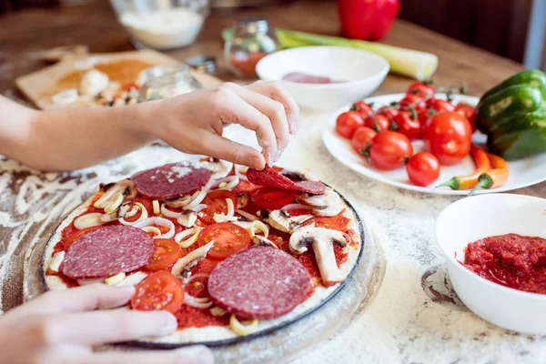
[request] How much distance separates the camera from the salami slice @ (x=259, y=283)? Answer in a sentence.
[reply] The salami slice @ (x=259, y=283) sits 66.0cm from the camera.
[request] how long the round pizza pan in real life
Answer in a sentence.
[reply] The estimated length of the round pizza pan is 29.5cm.
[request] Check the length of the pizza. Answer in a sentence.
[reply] A ruler laid along the pizza would read about 27.1cm.
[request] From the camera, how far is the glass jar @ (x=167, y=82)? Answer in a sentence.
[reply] Looking through the camera, the glass jar @ (x=167, y=82) is about 96.4cm away.
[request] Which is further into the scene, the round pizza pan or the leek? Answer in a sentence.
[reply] Between the round pizza pan and the leek, the greater distance from the camera belongs to the leek.
